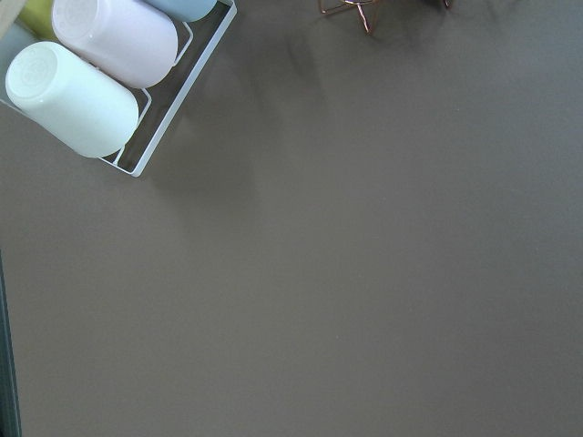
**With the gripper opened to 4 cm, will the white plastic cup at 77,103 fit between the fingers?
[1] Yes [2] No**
2

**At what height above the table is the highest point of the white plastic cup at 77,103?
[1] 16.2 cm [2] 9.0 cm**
1

